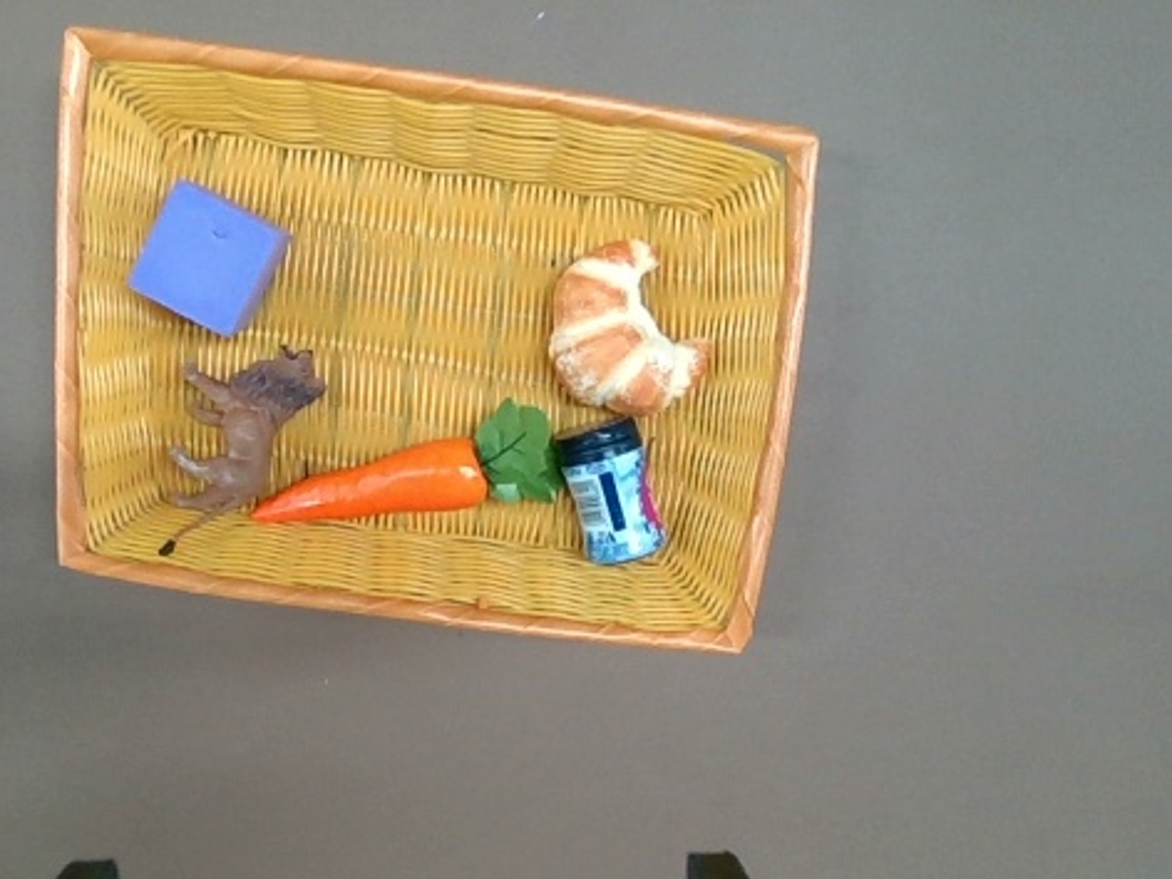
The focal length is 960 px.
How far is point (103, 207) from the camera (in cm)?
51.0
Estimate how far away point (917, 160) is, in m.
0.560
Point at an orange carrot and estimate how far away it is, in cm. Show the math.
Position in the image: (430, 477)
Edge pixels: (267, 500), (483, 469)
Apparent size = √((483 − 267)² + (500 − 469)²) = 218 px
Actual size ≈ 13.0 cm
Depth = focal length × actual size ÷ apparent size = 960 × 13.0 ÷ 218 = 57.2 cm
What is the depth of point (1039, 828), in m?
0.635
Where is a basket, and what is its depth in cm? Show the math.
Position in the image: (430, 194)
Edge pixels: (58, 301), (793, 389)
Apparent size = √((793 − 58)² + (389 − 301)²) = 740 px
Actual size ≈ 39.4 cm
Depth = focal length × actual size ÷ apparent size = 960 × 39.4 ÷ 740 = 51.1 cm
